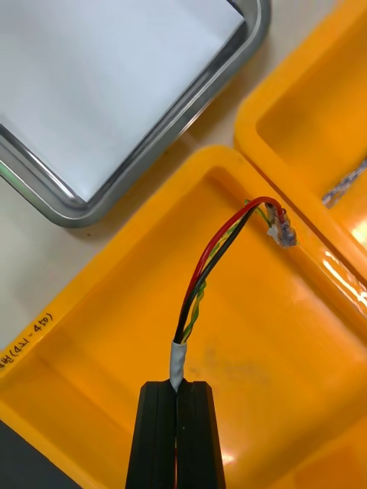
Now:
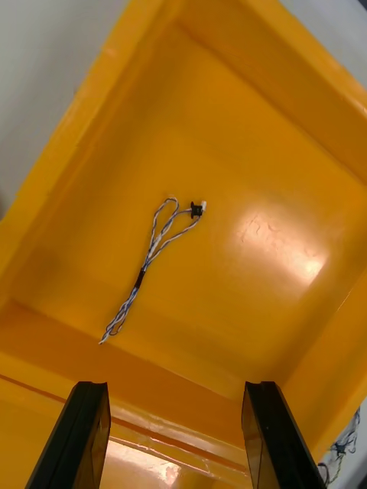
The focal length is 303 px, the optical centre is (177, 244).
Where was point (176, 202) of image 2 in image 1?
out of view
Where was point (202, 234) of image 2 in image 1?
out of view
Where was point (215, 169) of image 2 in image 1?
out of view
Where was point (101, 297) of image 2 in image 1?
[327, 165]
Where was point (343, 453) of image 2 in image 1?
out of view
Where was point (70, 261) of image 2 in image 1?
[311, 120]
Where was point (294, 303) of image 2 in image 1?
out of view
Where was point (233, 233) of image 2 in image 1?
out of view
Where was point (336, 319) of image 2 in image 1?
out of view
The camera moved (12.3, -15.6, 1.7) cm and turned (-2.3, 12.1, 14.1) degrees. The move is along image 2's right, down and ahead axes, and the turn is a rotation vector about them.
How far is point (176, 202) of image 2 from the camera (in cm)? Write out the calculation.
Match in image 1: out of view, so can't triangulate
Depth ~ 26.7 cm
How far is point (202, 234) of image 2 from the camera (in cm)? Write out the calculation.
Match in image 1: out of view, so can't triangulate
Depth ~ 28.0 cm
